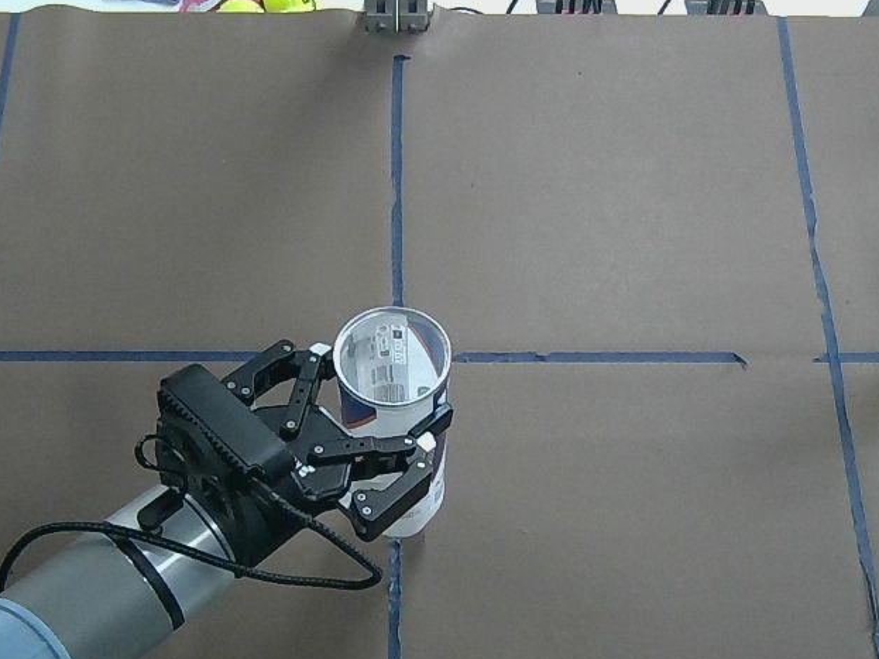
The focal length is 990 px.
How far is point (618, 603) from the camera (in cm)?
81.9
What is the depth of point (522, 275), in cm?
92.9
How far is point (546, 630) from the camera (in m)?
0.81
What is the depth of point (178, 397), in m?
0.53
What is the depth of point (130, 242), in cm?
93.7
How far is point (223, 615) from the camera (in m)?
0.81
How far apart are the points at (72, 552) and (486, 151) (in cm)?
62.5
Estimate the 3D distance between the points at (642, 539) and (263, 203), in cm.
47.9
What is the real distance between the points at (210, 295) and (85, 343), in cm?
12.2
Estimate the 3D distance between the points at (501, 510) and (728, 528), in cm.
19.5
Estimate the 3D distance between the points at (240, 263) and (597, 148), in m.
0.37
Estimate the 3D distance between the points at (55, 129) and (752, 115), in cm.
69.6
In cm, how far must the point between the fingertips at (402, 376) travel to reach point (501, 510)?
22.1
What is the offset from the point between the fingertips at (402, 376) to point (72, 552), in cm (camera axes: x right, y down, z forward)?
-17.9, 10.9, -12.7
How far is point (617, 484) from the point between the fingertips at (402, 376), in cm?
27.3
